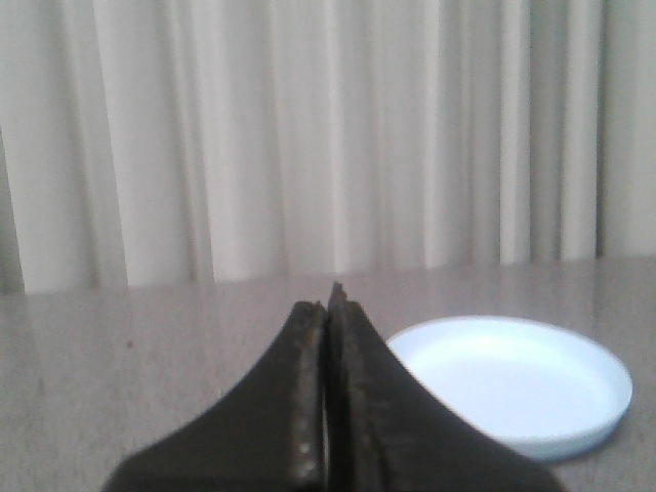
Question: please estimate depth for pixel (390, 354)
I need it in cm.
Answer: ~10cm

Question: How far does pixel (585, 429) lie from the point of view of this shot, in cm?
Answer: ~31cm

Question: What's the camera depth reading for pixel (95, 344), in cm?
Answer: ~54cm

Question: Depth of pixel (54, 79) from the viewer, in cm?
Answer: ~68cm

Question: depth check: pixel (162, 450) beyond pixel (262, 231)?
Answer: No

Question: What's the z-distance of pixel (369, 352) from the camera, in cm?
Answer: ~10cm

Question: How far apart, point to point, are pixel (162, 450) and pixel (95, 344), in cm?
Answer: ~54cm

